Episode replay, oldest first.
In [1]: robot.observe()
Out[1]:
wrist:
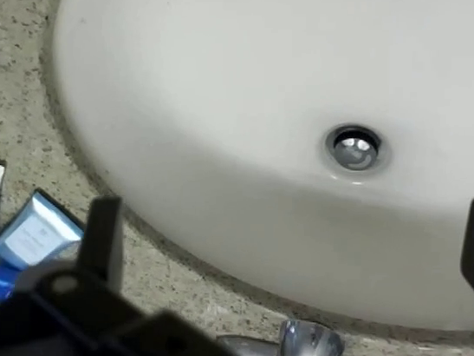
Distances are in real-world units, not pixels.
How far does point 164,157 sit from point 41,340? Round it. Around 15 inches.
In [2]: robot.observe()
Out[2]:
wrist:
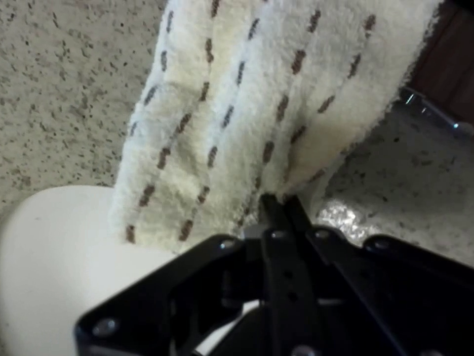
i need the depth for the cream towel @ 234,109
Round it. Around 7 inches.
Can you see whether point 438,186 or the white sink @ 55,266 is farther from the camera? The white sink @ 55,266.
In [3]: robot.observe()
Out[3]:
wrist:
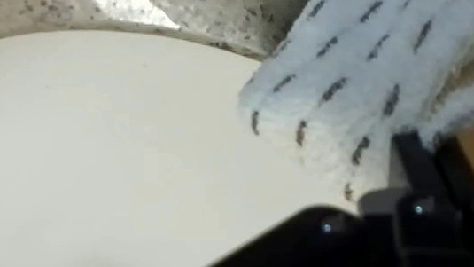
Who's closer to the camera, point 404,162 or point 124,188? Point 404,162.
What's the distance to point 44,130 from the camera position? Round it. Around 13 inches.
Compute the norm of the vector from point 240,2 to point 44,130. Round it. Around 5 inches.
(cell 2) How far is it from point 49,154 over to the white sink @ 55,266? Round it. Around 4 inches.
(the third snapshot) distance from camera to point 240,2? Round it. Around 12 inches.
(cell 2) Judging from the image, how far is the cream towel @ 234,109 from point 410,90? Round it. Around 3 inches.
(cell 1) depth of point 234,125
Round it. Around 19 inches.
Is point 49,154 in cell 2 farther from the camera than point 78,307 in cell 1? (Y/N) Y.
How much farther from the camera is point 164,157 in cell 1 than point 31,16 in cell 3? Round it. 7 inches.
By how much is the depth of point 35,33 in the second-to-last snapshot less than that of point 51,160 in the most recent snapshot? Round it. 4 inches.
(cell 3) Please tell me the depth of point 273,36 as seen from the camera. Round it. Around 12 inches.
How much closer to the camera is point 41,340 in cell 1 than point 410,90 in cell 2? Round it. 2 inches.
